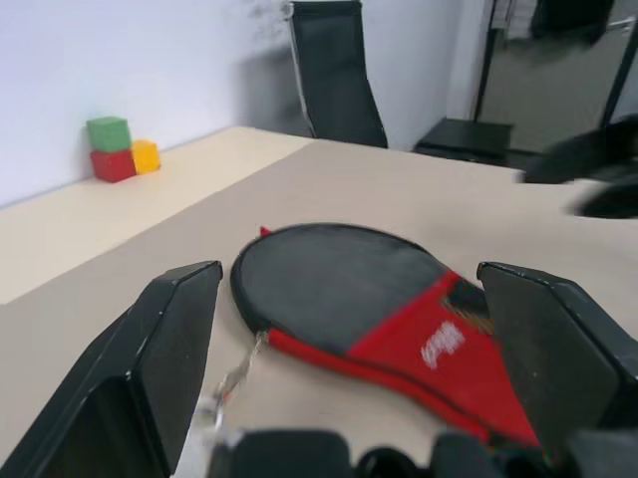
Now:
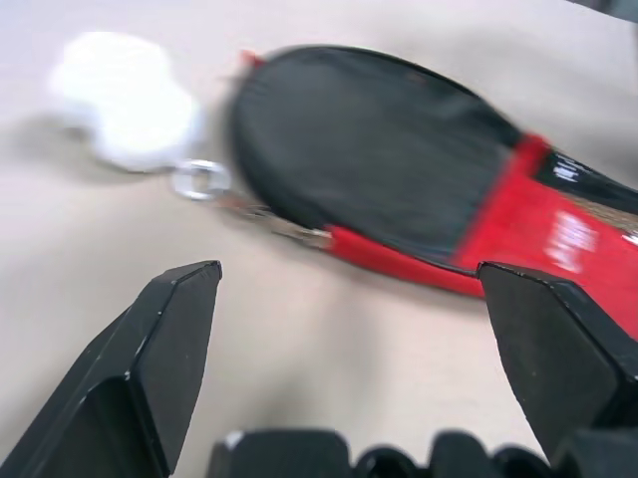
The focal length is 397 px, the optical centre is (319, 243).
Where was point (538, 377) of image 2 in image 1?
on the gripper
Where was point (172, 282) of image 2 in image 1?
on the gripper
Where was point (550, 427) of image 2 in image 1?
on the gripper
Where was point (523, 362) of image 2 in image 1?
on the gripper
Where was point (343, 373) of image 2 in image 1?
out of view
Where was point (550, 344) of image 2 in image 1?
on the gripper
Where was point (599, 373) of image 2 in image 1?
on the gripper
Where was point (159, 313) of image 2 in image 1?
on the gripper
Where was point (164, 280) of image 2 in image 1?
on the gripper
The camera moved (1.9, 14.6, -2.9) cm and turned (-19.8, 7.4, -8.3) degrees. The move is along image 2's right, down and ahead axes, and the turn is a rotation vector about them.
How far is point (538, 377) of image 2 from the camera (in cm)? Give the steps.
Match in image 1: it moves with the camera, so can't triangulate
Estimated depth ≈ 7.5 cm
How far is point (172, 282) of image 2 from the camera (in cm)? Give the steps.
Match in image 1: it moves with the camera, so can't triangulate
Estimated depth ≈ 7.6 cm
